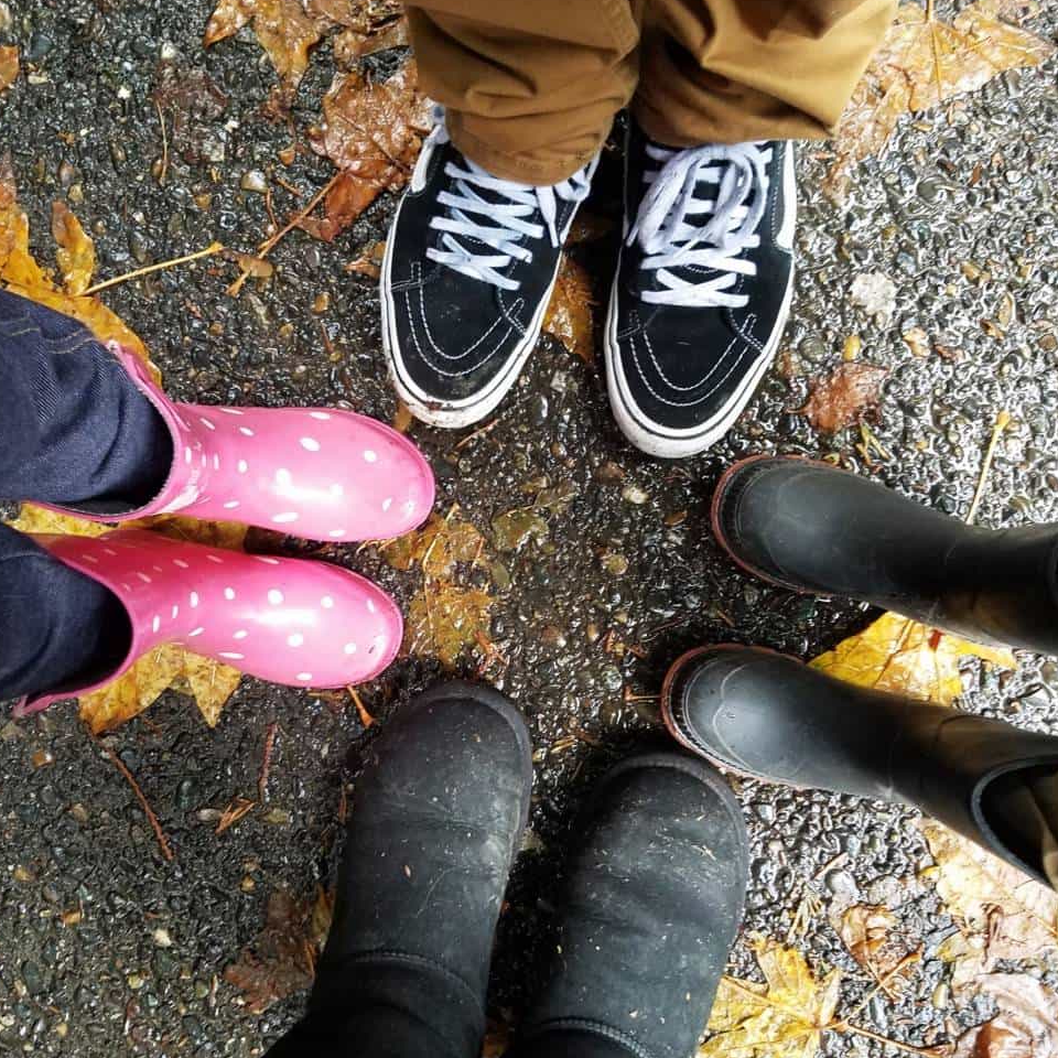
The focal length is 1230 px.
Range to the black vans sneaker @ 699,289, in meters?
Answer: Around 0.727 meters.
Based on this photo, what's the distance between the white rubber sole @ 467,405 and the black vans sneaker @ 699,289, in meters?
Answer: Around 0.153 meters.
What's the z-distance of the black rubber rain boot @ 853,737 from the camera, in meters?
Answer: Around 0.679 meters.
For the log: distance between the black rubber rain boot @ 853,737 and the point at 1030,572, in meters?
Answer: Around 0.139 meters.
